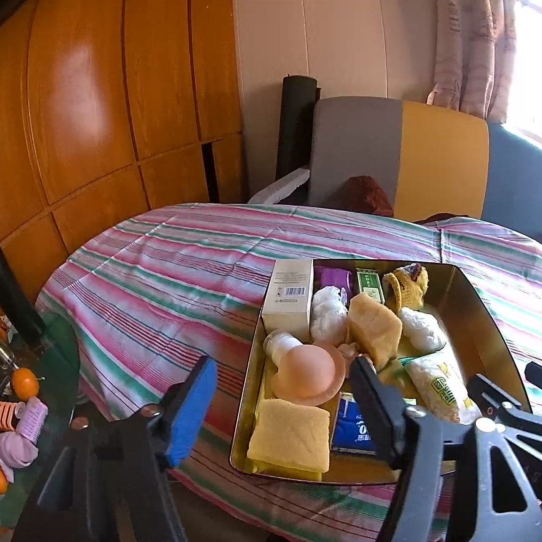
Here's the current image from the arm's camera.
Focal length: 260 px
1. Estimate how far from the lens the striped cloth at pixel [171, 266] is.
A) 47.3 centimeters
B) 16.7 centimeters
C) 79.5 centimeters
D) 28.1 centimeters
A
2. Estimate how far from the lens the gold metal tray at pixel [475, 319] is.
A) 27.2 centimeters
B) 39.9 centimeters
A
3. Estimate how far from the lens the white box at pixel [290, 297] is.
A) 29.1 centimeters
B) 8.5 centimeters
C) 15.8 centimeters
A
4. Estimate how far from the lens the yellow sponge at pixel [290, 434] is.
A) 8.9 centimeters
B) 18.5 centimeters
B
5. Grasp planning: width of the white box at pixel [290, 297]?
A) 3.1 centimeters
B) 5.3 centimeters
B
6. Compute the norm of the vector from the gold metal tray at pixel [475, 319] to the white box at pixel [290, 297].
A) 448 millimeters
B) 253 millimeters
B
